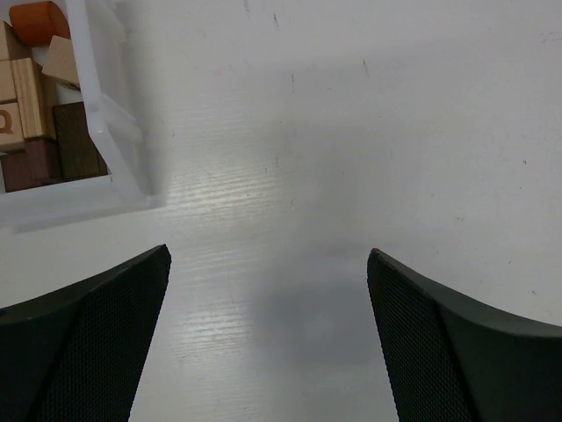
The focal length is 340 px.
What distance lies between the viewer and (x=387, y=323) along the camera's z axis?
0.118m

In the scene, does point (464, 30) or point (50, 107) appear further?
point (464, 30)

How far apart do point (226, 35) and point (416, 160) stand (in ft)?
0.639

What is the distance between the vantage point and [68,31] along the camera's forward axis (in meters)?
0.284

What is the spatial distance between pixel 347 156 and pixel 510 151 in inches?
5.65

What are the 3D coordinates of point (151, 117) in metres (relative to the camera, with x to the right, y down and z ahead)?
(-0.108, -0.081, 0.288)

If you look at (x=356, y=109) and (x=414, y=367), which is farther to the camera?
(x=356, y=109)

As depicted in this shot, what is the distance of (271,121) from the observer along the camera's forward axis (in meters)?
0.291

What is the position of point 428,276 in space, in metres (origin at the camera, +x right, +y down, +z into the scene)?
(0.125, 0.053, 0.289)

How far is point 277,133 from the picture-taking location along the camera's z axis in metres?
0.291

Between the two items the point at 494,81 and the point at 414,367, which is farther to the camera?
the point at 494,81

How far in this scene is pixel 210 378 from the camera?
0.280m

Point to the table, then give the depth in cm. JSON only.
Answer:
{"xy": [369, 123], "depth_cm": 29.3}

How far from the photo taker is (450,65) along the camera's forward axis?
0.976ft

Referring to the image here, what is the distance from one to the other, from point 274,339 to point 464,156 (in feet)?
0.735

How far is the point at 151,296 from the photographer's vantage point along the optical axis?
130 millimetres

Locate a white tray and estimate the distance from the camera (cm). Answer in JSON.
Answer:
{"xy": [118, 154], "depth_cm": 23.2}

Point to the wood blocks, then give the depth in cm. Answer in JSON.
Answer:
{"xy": [39, 105], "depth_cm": 25.6}

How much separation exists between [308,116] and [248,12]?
0.344 ft

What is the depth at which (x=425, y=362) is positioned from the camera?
8.7 cm
